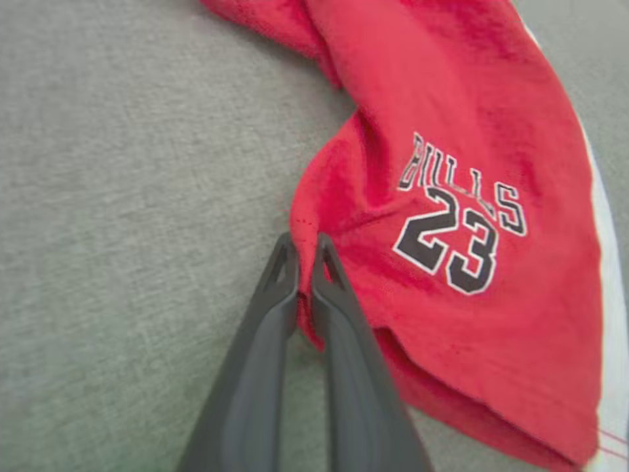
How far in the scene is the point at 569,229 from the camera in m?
0.14

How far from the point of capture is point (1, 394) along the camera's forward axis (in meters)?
0.07

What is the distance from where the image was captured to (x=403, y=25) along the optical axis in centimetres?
14.7

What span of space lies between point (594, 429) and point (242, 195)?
148mm

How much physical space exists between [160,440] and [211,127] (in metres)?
0.10

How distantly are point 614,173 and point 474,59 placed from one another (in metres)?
0.10

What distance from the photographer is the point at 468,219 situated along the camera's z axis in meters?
0.12

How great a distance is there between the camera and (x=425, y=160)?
0.412 ft

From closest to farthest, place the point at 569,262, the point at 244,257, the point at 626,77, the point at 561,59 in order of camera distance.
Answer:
the point at 244,257, the point at 569,262, the point at 561,59, the point at 626,77

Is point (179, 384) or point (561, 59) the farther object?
point (561, 59)

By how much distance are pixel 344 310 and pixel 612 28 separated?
40.9 cm

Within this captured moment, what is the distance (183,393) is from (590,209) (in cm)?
17.5

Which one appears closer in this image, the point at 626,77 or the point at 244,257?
the point at 244,257

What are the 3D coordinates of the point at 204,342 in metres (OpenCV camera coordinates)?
(-0.031, 0.030, 0.088)

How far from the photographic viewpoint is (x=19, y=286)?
8.0cm

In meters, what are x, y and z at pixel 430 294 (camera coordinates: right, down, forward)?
(0.038, 0.019, 0.109)

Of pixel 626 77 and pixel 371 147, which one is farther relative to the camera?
pixel 626 77

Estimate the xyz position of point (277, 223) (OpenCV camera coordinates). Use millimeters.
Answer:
(-13, -4, 107)

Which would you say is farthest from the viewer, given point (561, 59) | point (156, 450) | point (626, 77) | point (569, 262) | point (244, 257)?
point (626, 77)

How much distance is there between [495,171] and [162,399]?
151 mm

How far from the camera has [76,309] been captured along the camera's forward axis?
0.08 meters

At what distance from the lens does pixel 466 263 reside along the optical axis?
0.11 meters

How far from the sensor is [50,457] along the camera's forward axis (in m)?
0.07
